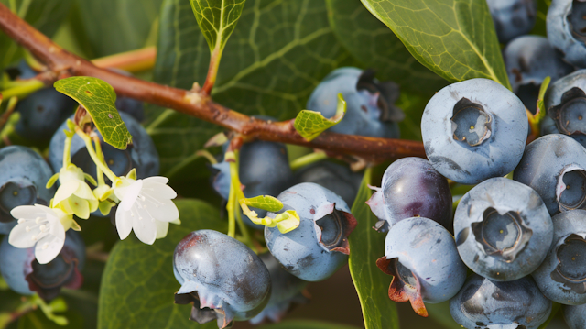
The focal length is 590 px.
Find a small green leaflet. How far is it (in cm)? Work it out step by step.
Pixel: (98, 107)
Edges: (72, 77), (129, 143)
Apparent span = √((129 - 72)² + (143 - 77)²) = 87 px
Real span ≈ 1.1 cm
Depth = focal length × real span / apparent span = 590 × 1.1 / 87 = 7.5 cm
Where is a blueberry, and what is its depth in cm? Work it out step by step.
Pixel: (111, 154)
Edges: (48, 150), (157, 153)
Apparent span = √((157 - 48)² + (153 - 150)²) = 109 px
Real span ≈ 1.7 cm
Depth = focal length × real span / apparent span = 590 × 1.7 / 109 = 9.2 cm
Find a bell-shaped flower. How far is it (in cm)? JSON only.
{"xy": [145, 207], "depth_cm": 8.2}
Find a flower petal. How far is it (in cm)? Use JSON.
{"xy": [144, 226], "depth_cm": 8.2}
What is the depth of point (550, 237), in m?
0.069
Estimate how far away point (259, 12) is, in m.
0.111
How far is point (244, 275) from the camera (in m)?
0.078
